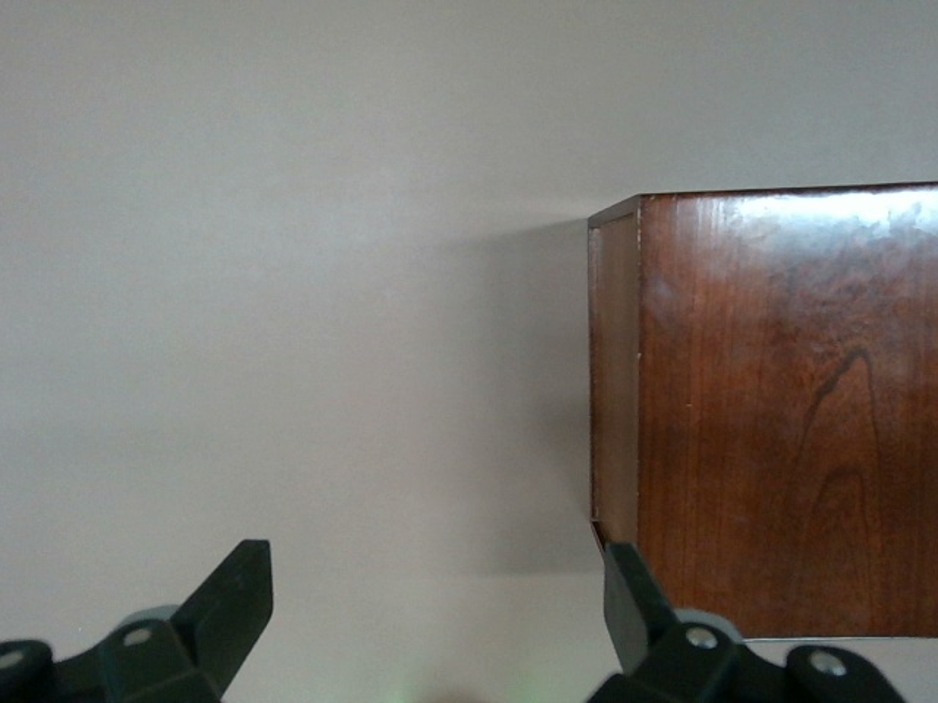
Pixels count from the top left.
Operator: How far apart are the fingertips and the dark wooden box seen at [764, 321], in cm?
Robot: 33.3 cm
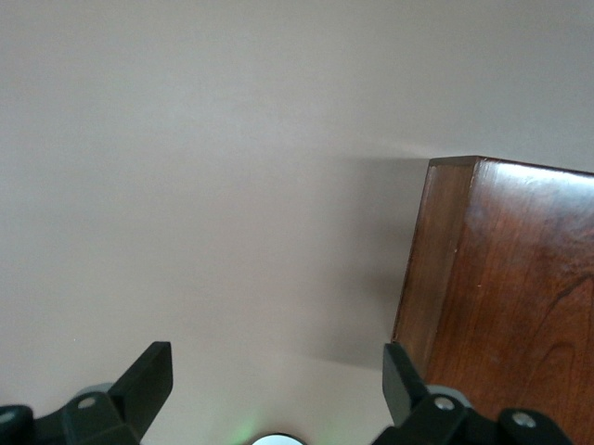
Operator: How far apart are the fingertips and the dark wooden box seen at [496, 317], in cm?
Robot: 37.3 cm
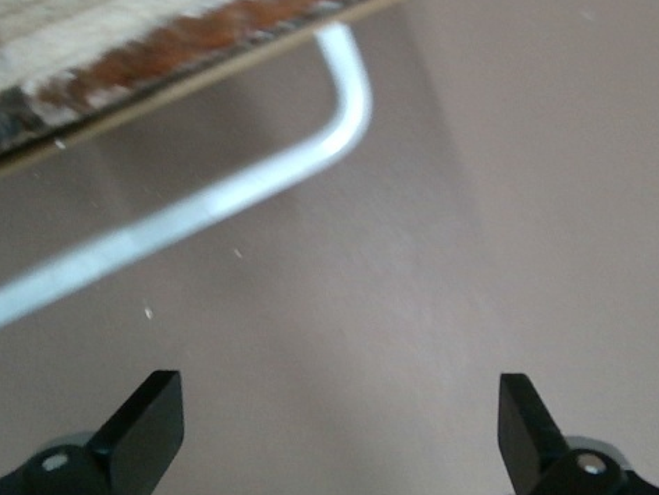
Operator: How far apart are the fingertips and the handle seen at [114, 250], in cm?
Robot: 16.1 cm
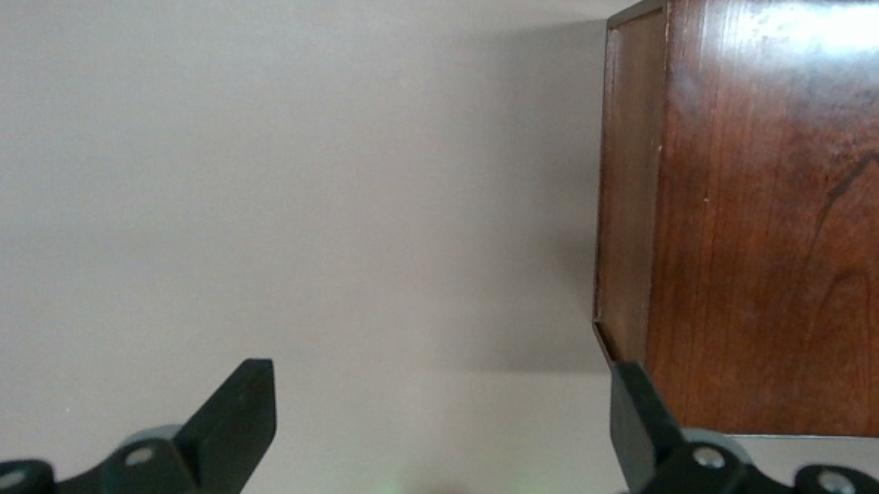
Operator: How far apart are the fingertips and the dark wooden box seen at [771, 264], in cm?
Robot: 35.3 cm
